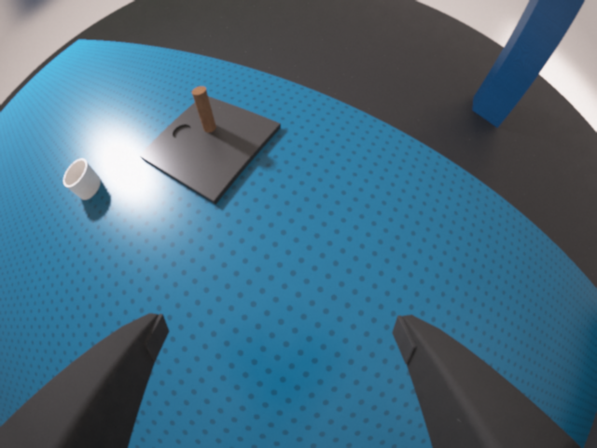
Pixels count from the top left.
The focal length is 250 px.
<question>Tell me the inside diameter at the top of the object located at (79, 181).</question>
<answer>41 mm</answer>
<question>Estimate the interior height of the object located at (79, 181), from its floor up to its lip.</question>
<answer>29 mm</answer>
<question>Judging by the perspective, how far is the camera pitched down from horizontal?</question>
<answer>66°</answer>
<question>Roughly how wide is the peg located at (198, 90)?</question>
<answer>17 mm</answer>
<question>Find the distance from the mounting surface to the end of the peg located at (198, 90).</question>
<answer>64 mm</answer>
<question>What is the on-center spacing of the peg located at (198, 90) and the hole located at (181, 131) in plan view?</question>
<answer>41 mm</answer>
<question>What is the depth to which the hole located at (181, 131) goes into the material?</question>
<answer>5 mm</answer>
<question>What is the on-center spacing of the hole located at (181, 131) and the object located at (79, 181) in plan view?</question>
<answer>159 mm</answer>
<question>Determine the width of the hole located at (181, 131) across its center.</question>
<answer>27 mm</answer>
